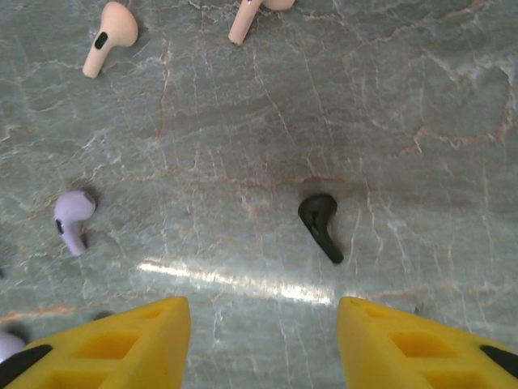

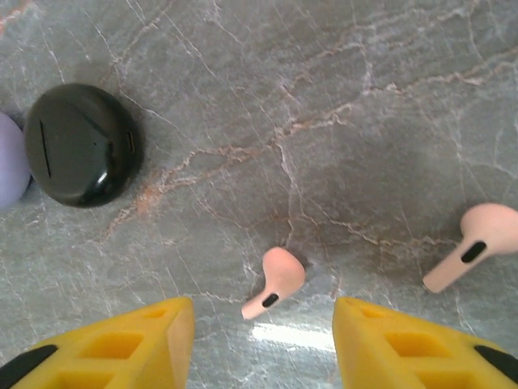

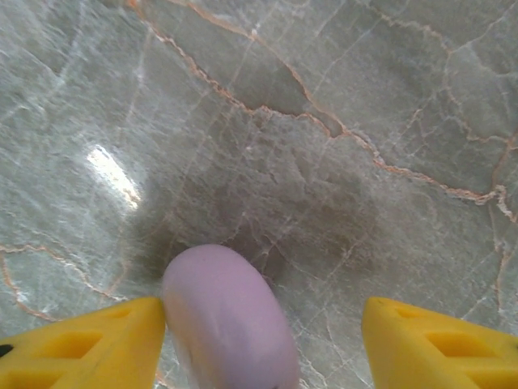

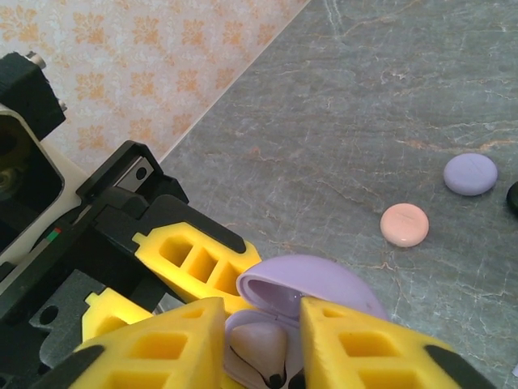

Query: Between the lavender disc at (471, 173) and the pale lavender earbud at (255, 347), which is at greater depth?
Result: The lavender disc
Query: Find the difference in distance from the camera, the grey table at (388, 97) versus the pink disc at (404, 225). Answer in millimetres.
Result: 115 millimeters
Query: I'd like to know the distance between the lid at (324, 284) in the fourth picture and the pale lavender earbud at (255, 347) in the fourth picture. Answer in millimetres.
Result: 29 millimeters
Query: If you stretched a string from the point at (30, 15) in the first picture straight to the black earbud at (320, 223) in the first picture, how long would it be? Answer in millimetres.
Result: 154 millimeters
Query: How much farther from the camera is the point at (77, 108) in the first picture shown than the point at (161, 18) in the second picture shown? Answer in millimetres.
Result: 23 millimeters
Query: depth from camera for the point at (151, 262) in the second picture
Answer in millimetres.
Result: 138 millimeters
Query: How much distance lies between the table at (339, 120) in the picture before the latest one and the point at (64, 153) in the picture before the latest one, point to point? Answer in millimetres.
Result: 82 millimeters
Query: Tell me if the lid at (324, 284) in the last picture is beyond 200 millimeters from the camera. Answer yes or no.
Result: No
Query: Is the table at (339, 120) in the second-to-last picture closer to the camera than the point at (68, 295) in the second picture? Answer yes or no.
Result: Yes
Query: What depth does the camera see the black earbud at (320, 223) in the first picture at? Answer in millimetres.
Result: 128 millimeters
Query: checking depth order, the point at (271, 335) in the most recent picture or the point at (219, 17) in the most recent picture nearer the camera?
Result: The point at (271, 335) in the most recent picture
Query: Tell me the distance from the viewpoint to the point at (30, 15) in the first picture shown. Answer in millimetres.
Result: 138 millimeters
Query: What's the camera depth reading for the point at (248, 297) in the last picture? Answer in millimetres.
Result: 100 millimeters
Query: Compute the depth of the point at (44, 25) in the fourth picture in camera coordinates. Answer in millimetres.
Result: 480 millimeters
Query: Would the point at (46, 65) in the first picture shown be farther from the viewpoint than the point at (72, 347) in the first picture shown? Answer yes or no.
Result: Yes
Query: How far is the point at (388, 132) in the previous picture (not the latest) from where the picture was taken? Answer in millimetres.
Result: 94 millimeters
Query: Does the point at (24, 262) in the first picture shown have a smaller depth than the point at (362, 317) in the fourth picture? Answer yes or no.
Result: No
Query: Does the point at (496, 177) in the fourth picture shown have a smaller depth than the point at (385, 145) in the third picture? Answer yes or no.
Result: No
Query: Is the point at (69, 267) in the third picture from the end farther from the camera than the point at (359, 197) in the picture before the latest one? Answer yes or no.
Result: Yes
